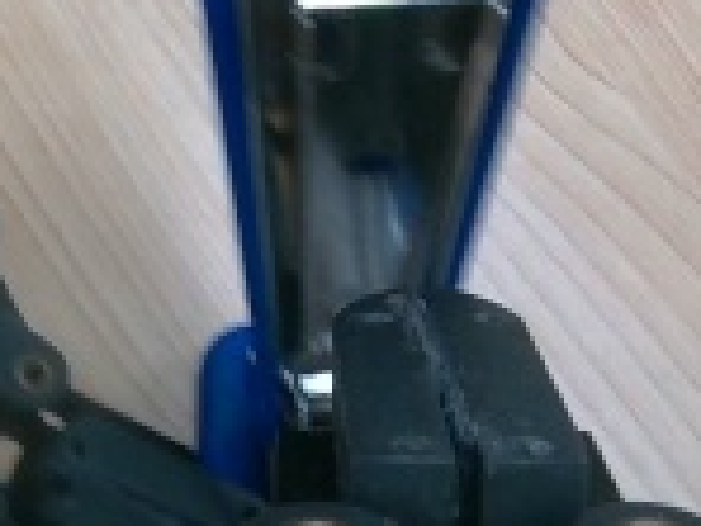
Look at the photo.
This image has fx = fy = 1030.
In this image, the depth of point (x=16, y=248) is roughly 20.5 cm.
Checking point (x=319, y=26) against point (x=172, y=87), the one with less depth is point (x=319, y=26).
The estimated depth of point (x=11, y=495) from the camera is 13.3 cm.
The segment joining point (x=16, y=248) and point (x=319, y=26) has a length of 14.5 cm.
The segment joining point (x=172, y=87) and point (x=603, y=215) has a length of 9.6 cm.
